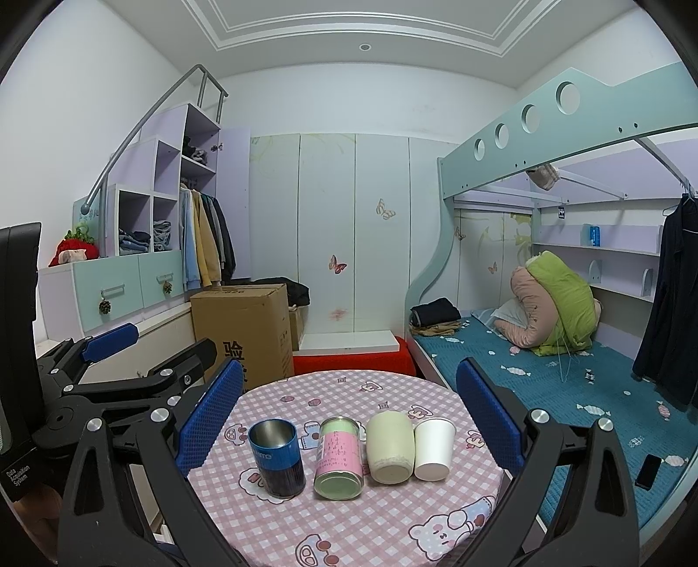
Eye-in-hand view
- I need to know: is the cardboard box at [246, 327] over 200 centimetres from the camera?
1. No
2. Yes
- 1
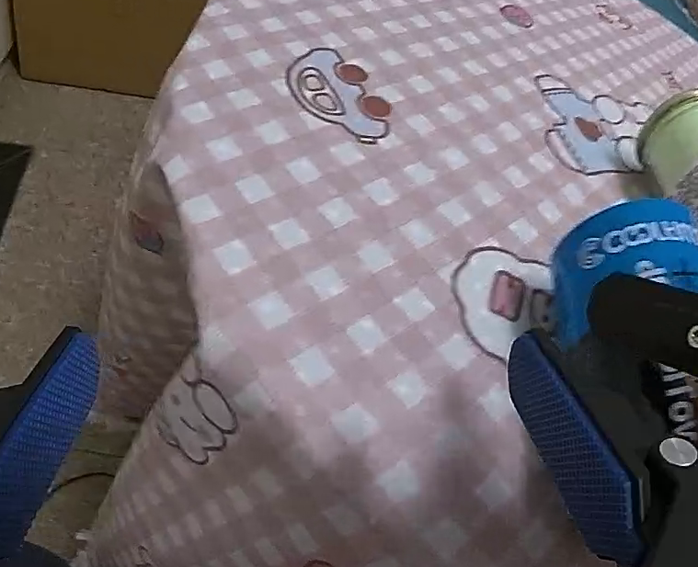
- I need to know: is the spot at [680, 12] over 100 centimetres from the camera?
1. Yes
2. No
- 1
